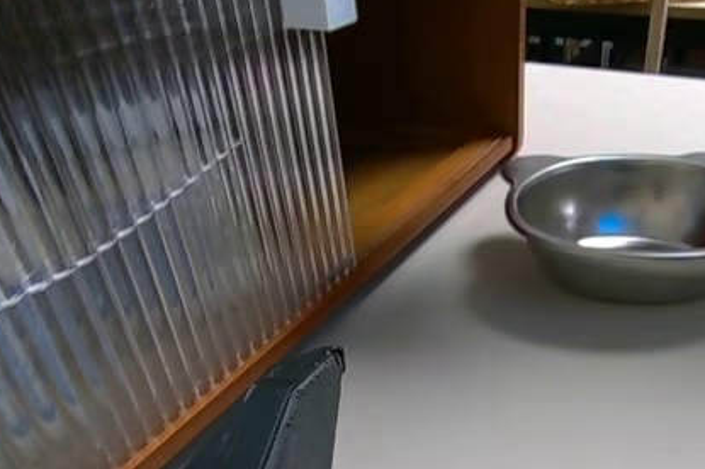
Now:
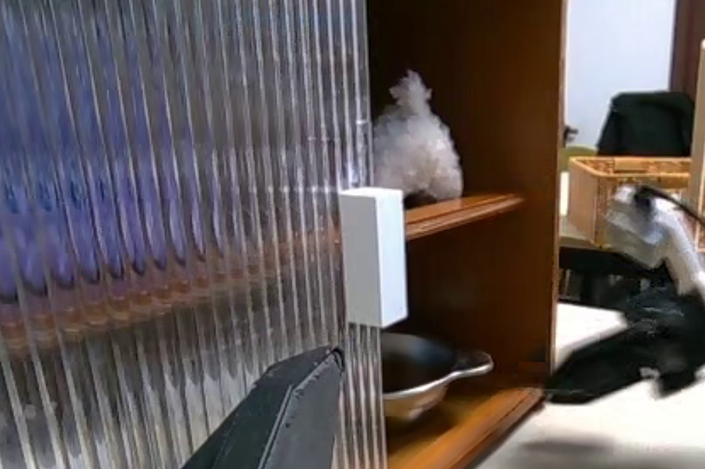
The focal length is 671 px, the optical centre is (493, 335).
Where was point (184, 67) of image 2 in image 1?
out of view
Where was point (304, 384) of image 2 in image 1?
on the gripper
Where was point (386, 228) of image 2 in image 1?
out of view
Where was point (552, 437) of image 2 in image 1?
hidden
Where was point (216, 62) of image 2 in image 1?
out of view
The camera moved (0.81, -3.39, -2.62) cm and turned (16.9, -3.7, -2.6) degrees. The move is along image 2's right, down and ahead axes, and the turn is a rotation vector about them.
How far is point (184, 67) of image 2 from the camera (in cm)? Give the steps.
Same point in image 1: out of view, so can't triangulate
Estimated depth ≈ 20.5 cm
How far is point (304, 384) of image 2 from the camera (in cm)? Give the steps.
Same point in image 1: it moves with the camera, so can't triangulate
Estimated depth ≈ 8.8 cm
